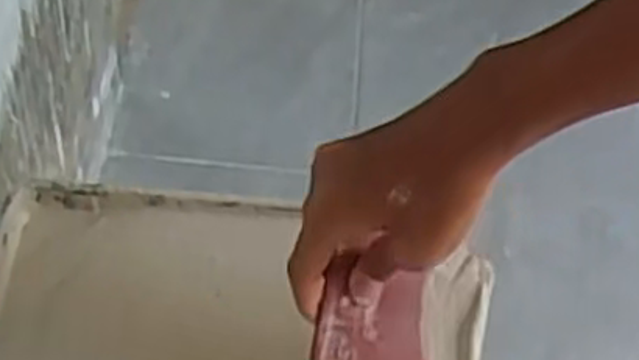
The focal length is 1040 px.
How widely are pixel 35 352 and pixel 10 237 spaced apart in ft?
0.225

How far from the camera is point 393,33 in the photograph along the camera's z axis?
4.366ft

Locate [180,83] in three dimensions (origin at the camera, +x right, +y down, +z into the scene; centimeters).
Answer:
(-17.1, -11.8, 126.4)

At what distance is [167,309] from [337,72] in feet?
2.447

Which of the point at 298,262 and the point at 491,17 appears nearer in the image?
the point at 298,262

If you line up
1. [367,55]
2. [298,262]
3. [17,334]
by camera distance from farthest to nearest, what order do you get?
[367,55] > [17,334] > [298,262]

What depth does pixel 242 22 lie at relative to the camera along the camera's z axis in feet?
4.376

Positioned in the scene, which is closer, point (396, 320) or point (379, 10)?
point (396, 320)

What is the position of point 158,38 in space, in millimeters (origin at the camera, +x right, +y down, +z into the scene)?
(-203, -178, 1293)

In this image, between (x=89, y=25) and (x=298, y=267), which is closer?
(x=298, y=267)

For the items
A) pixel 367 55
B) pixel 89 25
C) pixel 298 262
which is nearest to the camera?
pixel 298 262

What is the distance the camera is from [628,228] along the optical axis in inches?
47.07

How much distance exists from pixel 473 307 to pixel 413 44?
785 millimetres

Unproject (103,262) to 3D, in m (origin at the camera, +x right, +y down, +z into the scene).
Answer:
(-0.129, 0.049, 0.616)

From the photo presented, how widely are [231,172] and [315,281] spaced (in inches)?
27.93

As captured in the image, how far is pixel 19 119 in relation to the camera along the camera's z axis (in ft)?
2.593

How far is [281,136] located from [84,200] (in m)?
0.638

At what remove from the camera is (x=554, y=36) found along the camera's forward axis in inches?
18.25

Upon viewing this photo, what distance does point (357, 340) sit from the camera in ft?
1.762

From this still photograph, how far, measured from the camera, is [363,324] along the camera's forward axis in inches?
21.15

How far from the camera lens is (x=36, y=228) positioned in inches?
24.26

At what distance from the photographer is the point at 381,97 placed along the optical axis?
1216mm

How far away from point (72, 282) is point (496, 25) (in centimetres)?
86.7
